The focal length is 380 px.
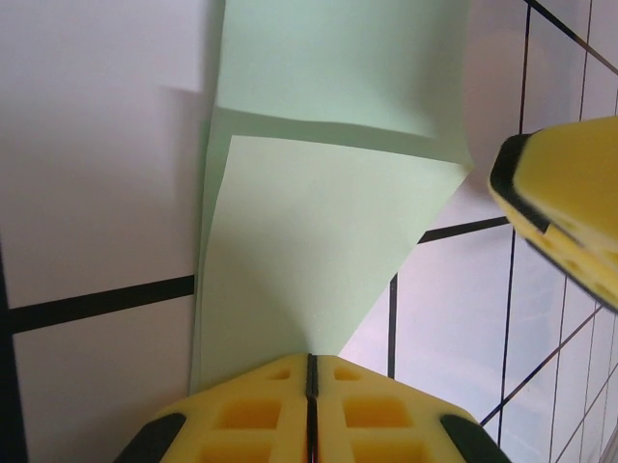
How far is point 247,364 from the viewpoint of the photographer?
8.7cm

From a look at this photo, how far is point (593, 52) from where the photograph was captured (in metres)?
0.25

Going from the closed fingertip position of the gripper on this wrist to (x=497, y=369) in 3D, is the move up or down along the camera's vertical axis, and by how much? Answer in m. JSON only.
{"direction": "down", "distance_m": 0.035}

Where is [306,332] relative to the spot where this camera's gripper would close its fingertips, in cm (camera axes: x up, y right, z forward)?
(0.9, -0.2, 0.4)

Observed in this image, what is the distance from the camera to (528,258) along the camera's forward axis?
0.21m

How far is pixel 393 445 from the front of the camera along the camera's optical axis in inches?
2.31

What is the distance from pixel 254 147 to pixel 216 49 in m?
0.02

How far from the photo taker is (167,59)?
0.07m

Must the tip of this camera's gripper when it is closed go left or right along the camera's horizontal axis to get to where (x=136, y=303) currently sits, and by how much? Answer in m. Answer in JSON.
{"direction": "left", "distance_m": 0.033}

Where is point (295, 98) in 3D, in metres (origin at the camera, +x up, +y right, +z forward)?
(0.031, -0.003, 0.089)

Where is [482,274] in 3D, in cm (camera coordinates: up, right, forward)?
(-1.8, 7.8, 16.9)

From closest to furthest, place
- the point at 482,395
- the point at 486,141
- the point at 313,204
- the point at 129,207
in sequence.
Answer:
the point at 129,207
the point at 313,204
the point at 486,141
the point at 482,395

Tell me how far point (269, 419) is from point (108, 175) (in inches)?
2.11

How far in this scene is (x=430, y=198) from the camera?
0.421ft

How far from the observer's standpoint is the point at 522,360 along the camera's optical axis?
218mm

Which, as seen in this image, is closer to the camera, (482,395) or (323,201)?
(323,201)

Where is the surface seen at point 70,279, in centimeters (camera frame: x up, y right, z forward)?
(-0.8, -3.9, 6.2)

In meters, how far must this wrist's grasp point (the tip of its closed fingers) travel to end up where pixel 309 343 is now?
0.008

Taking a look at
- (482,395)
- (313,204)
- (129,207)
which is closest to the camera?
(129,207)

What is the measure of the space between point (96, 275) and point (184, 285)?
0.02m

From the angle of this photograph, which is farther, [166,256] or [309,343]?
[309,343]

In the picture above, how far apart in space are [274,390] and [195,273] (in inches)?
1.09

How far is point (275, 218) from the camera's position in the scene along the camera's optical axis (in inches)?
3.41

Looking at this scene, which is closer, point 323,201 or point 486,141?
point 323,201

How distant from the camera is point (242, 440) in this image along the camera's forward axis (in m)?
0.06

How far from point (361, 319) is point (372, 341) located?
0.46 inches
